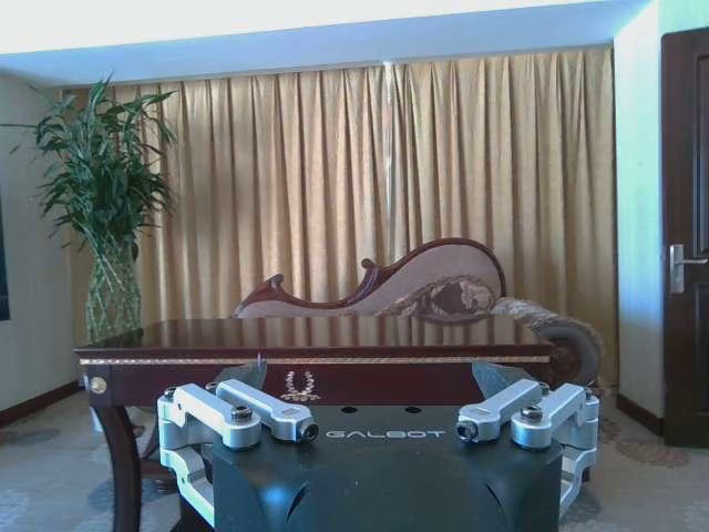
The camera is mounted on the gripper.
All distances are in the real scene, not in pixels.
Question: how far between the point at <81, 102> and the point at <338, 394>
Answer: 3.32 m or so.

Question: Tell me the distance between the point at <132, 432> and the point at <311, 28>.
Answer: Estimated: 2.18 m.

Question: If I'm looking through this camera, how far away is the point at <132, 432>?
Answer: Looks like 1.19 m.

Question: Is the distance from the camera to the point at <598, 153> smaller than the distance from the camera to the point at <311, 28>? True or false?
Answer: False

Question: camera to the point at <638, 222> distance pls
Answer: The point at <638, 222> sits about 2.39 m away.

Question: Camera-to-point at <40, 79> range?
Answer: It's roughly 2.97 m from the lens.

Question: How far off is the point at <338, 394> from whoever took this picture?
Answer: 1.05 m.

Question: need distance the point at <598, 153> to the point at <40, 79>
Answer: 3.90 m or so.

